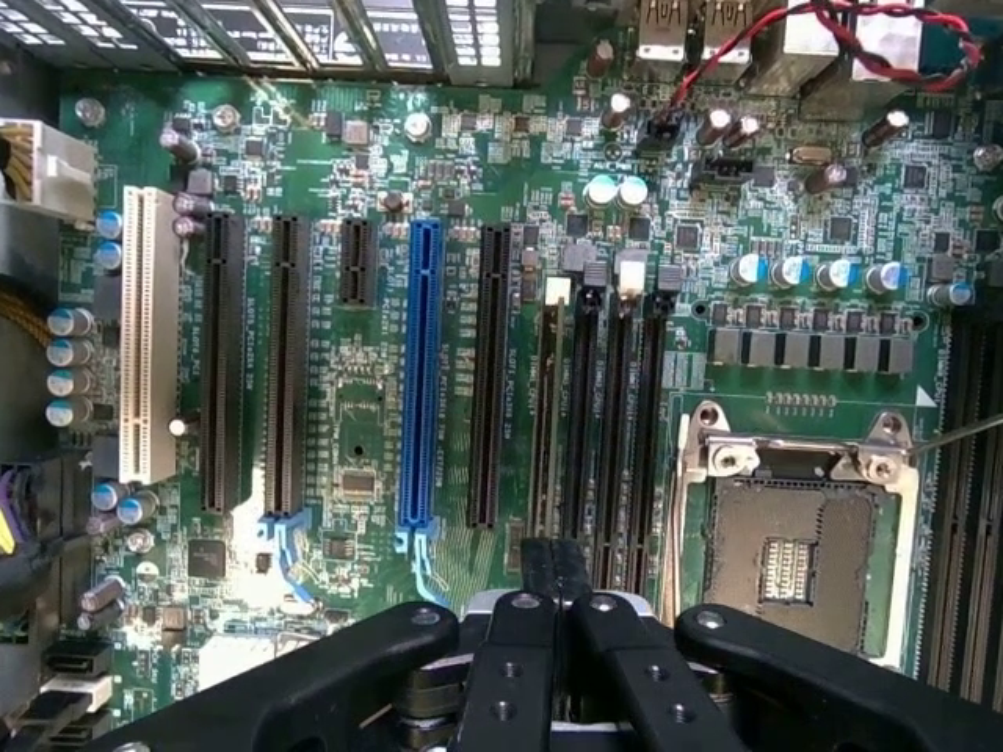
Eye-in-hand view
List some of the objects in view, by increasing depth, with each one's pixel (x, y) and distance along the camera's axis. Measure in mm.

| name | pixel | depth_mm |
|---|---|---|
| white power connector | [47, 171] | 165 |
| green motherboard | [771, 271] | 185 |

